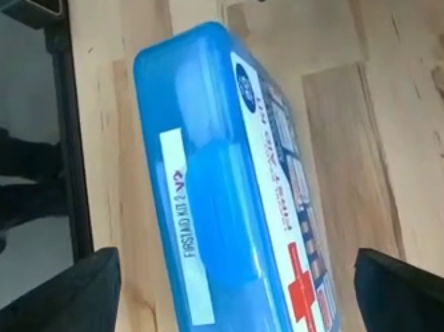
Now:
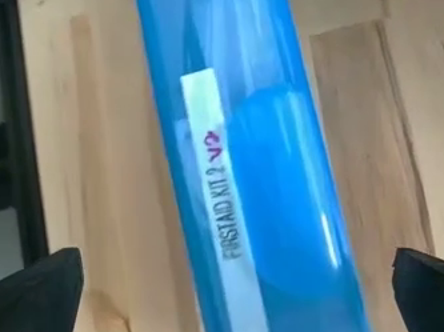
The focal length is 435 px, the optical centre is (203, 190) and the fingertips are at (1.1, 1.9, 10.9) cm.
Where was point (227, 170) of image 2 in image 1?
[186, 197]
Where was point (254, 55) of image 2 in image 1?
[208, 117]
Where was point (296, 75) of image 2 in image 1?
[235, 132]
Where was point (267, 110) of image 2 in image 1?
[213, 156]
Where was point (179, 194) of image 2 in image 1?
[158, 212]
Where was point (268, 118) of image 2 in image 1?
[214, 162]
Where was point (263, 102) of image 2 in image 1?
[210, 151]
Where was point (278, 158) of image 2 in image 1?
[218, 189]
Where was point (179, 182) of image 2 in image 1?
[158, 204]
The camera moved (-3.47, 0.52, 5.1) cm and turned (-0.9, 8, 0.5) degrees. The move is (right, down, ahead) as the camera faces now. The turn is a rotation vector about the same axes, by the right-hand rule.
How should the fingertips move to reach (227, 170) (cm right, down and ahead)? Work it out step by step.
Match in image 1: (186, 197)
Lens distortion: small
With the camera's turn undone = (186, 197) rotated by (0.9, -8, -0.5) degrees = (124, 191)
Parallax in x = 124 − 227 = -103 px
Pixels from centre = 124 − 203 = -79 px
Depth = (focal length × move right − pixels from centre × move ahead) ÷ parallax = (435 × (-3.47) − (-79) × 5.1) ÷ (-103) = (-1509.45 − (-402.9)) ÷ (-103) = -1106.55 ÷ (-103) = 10.7 cm
Right of the camera = (x − centre x) × depth ÷ focal length = (227 − 203) × 10.7 ÷ 435 = 0.6 cm
Down from the camera = (y − centre y) × depth ÷ focal length = (170 − 190) × 10.7 ÷ 435 = -0.5 cm
Offset = (right, down, depth) − fingertips = (0.6, -0.5, 10.7) − (1.1, 1.9, 10.9) = (-0.5, -2.4, -0.2) cm
Between the fingers? no
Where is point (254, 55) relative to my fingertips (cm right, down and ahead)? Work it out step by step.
Match in image 1: (208, 117)
Lens distortion: small
With the camera's turn undone = (208, 117) rotated by (0.9, -8, -0.5) degrees = (146, 110)
Parallax in x = 146 − 254 = -108 px
Pixels from centre = 146 − 203 = -57 px
Depth = (focal length × move right − pixels from centre × move ahead) ÷ parallax = (435 × (-3.47) − (-57) × 5.1) ÷ (-108) = (-1509.45 − (-290.7)) ÷ (-108) = -1218.75 ÷ (-108) = 11.3 cm
Right of the camera = (x − centre x) × depth ÷ focal length = (254 − 203) × 11.3 ÷ 435 = 1.3 cm
Down from the camera = (y − centre y) × depth ÷ focal length = (55 − 190) × 11.3 ÷ 435 = -3.5 cm
Offset = (right, down, depth) − fingertips = (1.3, -3.5, 11.3) − (1.1, 1.9, 10.9) = (0.2, -5.4, 0.4) cm
Between the fingers? no
